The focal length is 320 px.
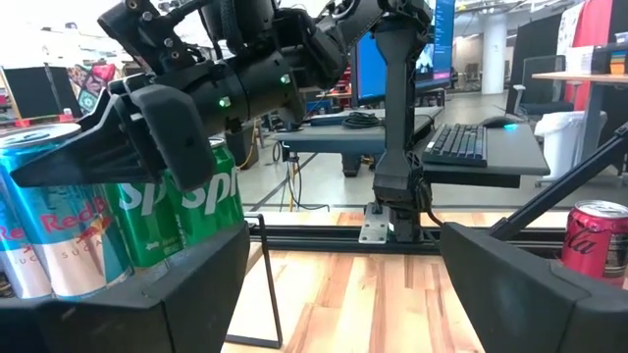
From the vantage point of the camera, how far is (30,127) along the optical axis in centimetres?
23.5

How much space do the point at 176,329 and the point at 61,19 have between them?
5.570 metres

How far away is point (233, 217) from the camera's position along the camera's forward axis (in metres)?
0.302

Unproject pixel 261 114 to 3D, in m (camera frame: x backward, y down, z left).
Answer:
(-0.282, -0.058, 0.049)

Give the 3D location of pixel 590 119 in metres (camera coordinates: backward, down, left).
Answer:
(-2.829, -0.546, -2.461)

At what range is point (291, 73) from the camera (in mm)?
279

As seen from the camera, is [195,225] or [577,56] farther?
[577,56]

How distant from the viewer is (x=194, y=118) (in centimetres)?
17.8

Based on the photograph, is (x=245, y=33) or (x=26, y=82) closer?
(x=245, y=33)

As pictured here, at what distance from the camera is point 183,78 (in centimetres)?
22.8

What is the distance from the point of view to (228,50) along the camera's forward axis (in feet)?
0.859

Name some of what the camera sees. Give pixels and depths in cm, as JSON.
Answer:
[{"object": "blue-and-silver can", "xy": [54, 230], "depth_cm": 21.5}, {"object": "green soda can", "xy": [182, 212], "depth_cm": 28.1}]

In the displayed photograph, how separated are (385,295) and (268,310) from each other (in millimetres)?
174

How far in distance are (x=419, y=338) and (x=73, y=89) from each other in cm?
523.8

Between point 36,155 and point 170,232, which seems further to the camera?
point 170,232

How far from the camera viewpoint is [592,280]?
65 millimetres

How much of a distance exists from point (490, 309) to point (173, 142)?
0.164 meters

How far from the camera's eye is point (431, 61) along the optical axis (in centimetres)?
100.4
